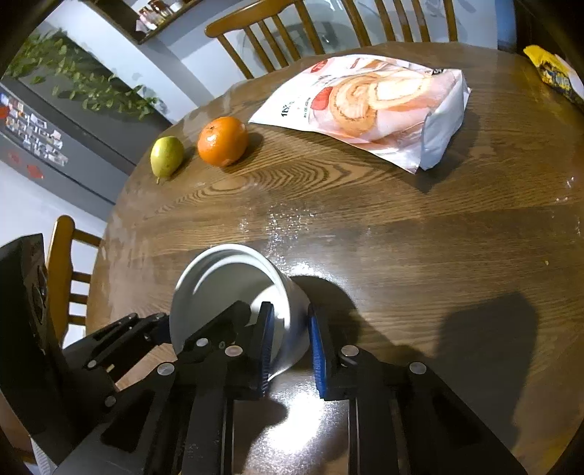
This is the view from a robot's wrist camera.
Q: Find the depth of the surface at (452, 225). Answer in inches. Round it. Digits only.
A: 5
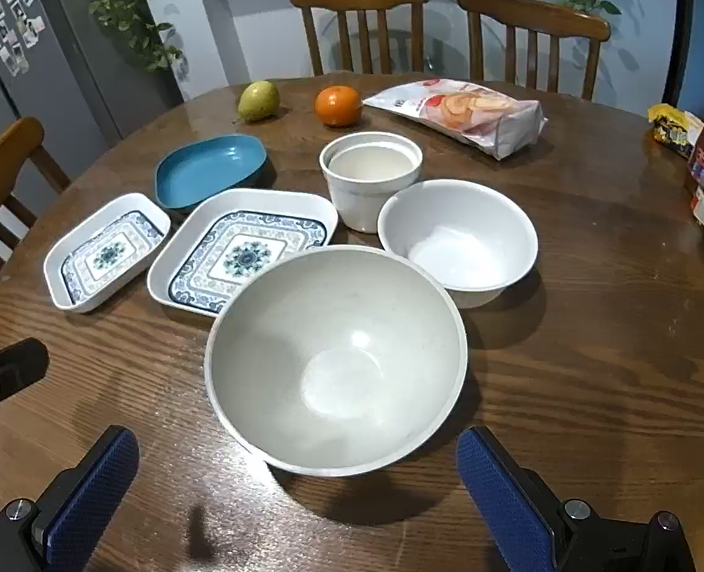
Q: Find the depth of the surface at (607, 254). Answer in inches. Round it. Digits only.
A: 12
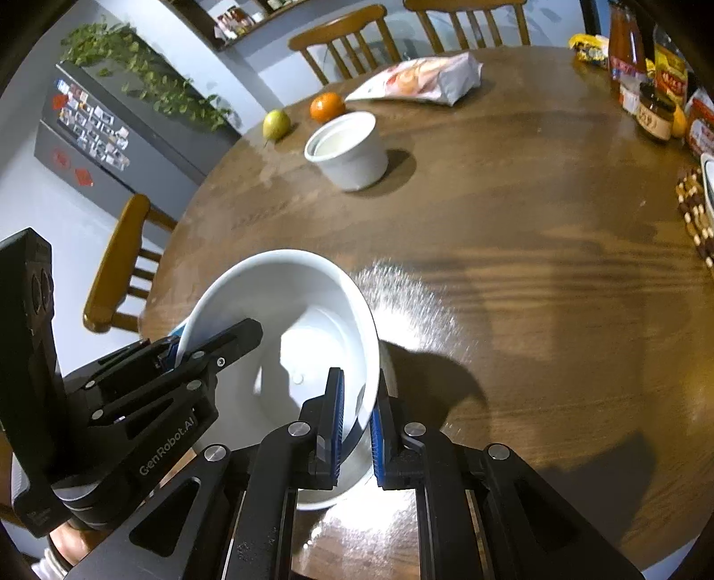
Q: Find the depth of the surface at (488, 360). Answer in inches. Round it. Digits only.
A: 7
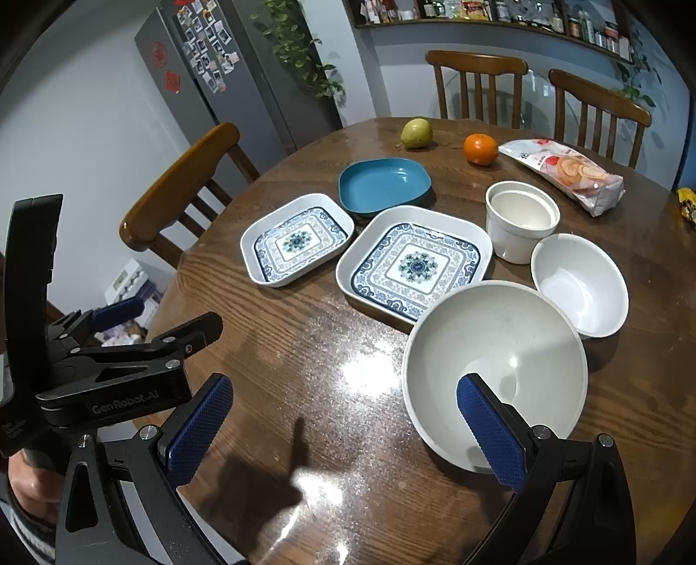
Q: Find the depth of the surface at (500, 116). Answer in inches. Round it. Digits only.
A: 37
